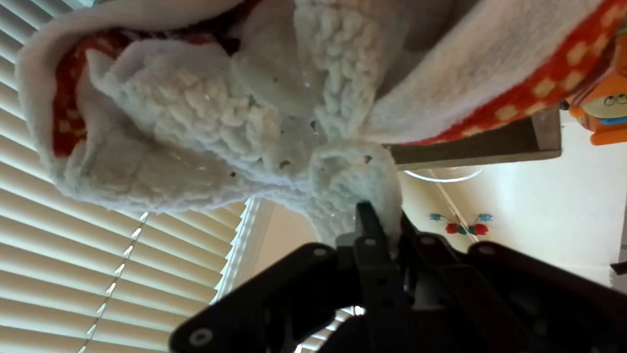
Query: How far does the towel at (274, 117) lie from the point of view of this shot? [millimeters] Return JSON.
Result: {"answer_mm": 130}
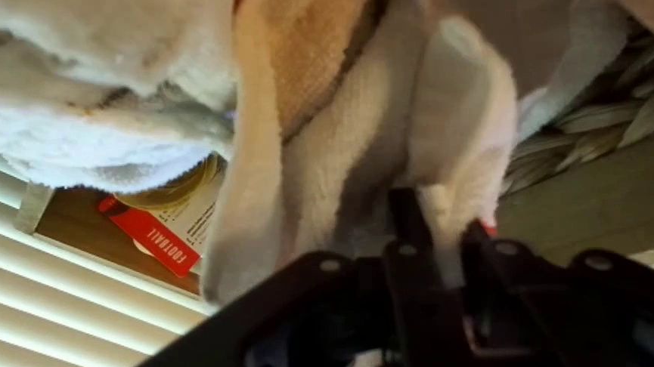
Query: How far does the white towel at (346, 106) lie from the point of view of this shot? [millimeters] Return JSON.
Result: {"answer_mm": 137}
